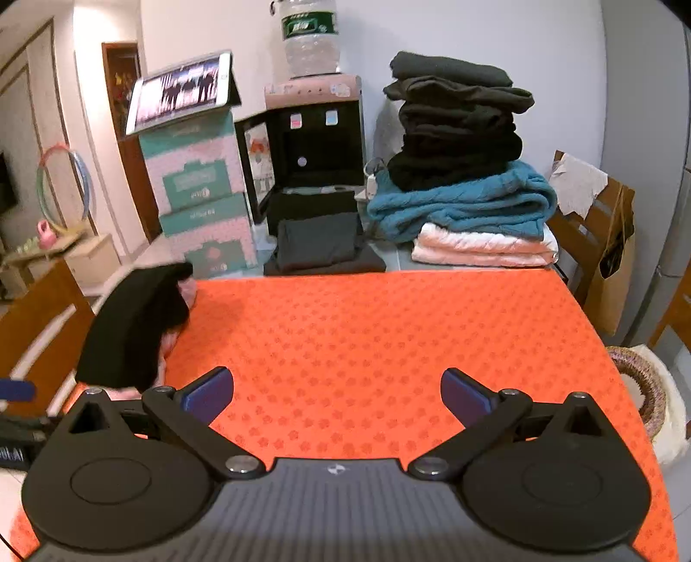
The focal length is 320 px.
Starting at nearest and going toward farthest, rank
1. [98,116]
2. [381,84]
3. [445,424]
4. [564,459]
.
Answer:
[564,459], [445,424], [381,84], [98,116]

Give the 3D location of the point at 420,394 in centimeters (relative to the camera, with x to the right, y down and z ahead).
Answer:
(9.2, 11.3, 34.5)

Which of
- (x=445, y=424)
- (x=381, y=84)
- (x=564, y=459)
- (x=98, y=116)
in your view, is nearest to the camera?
(x=564, y=459)

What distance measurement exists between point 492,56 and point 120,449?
4.315 ft

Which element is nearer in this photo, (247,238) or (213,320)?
(213,320)

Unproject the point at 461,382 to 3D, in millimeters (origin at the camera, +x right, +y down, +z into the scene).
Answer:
(45, 33, 110)

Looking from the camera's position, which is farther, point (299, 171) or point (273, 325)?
point (299, 171)

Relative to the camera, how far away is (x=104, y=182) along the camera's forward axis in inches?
79.95

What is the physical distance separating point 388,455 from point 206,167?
1.628ft

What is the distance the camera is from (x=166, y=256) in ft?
8.219

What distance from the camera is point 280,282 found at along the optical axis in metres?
0.554

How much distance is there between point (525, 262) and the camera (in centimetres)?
51.4

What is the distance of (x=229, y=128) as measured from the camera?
452 mm

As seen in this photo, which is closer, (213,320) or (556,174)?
(213,320)

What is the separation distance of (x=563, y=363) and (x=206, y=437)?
0.435 meters

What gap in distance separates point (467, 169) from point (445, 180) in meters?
0.045

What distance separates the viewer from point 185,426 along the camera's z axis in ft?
0.217

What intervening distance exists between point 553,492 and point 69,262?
3165 millimetres

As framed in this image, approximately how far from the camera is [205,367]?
1.324ft

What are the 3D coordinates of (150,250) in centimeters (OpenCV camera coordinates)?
(-179.2, -41.5, 265.0)

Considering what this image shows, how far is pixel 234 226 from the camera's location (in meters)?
0.551

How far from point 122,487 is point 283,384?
1.125 ft

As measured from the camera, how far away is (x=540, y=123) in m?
0.936
